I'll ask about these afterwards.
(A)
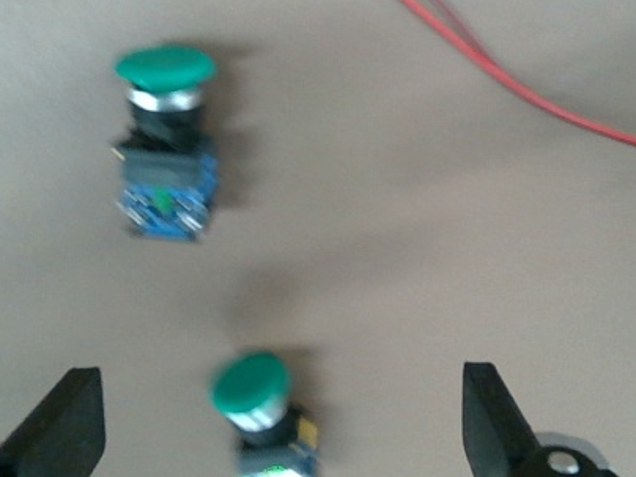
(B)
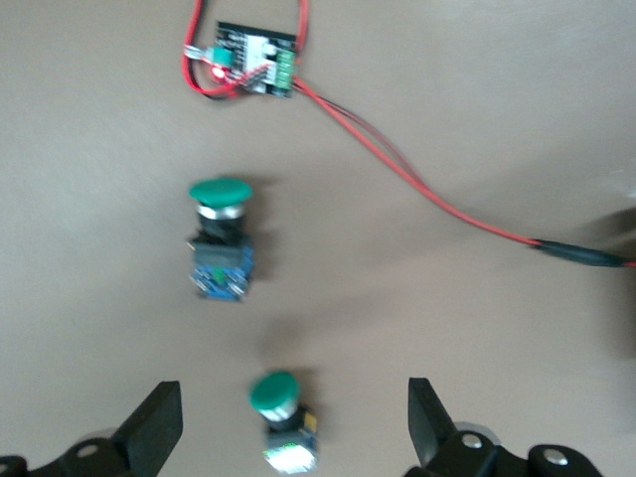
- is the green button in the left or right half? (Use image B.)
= left
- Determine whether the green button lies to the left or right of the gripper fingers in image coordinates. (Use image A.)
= left
